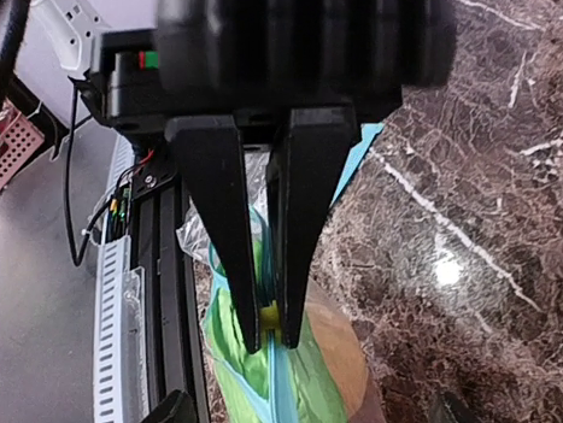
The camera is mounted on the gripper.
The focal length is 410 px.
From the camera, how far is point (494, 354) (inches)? 8.7 in
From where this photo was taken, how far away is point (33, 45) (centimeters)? 58.9 cm
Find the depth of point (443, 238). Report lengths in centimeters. 28.2 cm
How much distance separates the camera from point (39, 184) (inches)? 25.1 in
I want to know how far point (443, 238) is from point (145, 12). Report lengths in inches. 22.4 in
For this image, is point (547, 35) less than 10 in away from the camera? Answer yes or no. no
